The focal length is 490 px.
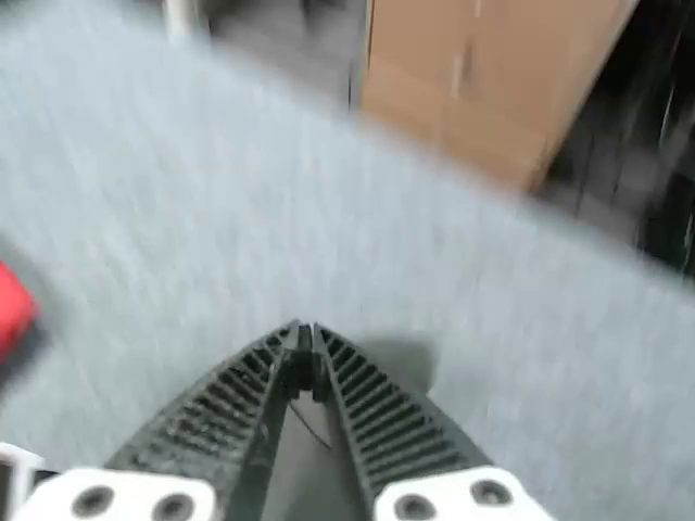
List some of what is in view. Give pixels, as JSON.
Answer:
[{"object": "brown cabinet", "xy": [489, 76]}]

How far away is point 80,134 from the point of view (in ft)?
1.676

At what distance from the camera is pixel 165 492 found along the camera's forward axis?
7.3 centimetres

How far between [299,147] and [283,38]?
134.0cm

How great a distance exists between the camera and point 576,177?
137.4 cm

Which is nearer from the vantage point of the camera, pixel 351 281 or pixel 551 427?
pixel 551 427

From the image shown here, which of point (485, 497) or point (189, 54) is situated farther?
point (189, 54)

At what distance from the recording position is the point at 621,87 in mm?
1489

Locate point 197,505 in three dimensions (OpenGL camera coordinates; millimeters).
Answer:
(-21, -36, -72)

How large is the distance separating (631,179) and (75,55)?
4.458 feet

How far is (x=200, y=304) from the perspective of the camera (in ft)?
1.333

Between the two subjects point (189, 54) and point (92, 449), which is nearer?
point (92, 449)

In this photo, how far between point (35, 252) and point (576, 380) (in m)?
0.460

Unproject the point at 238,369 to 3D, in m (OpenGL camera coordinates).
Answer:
(-0.023, -0.025, -0.109)

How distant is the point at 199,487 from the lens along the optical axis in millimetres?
74

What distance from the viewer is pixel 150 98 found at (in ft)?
1.755

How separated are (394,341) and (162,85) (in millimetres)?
384

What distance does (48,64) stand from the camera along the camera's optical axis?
0.569 metres
